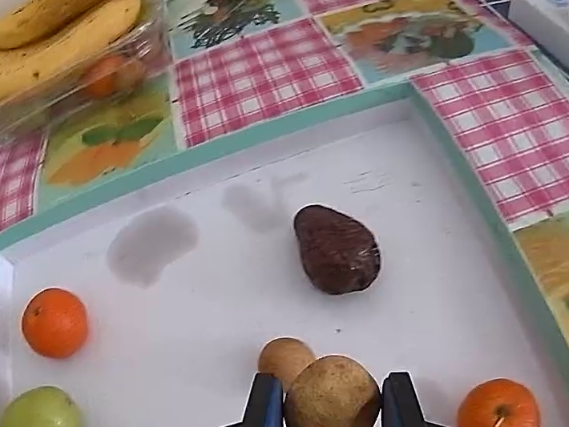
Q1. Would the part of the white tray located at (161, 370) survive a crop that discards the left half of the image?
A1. no

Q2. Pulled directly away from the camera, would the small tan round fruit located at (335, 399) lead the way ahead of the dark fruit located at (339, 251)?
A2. no

